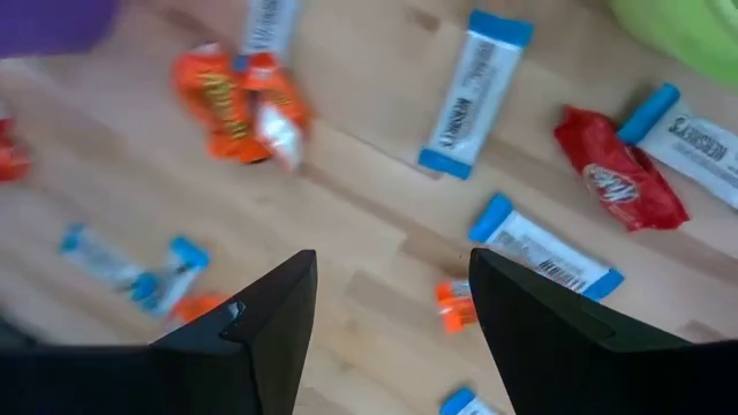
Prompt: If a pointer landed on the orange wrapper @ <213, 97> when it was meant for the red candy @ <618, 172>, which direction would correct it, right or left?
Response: right

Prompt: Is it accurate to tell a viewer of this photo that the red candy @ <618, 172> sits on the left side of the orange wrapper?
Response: no

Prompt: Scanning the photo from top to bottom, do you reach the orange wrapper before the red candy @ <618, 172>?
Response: yes

